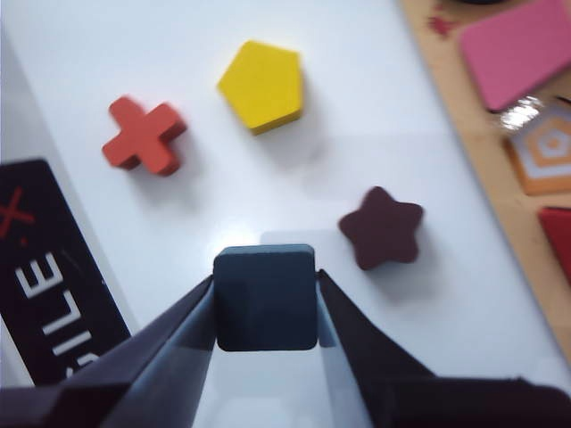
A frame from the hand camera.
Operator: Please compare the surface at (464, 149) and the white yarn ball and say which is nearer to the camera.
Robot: Not in this picture.
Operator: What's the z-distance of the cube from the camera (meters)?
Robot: 0.110
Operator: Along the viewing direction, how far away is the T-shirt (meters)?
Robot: T-shirt not visible.
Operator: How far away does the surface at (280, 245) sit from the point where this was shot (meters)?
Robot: 0.118
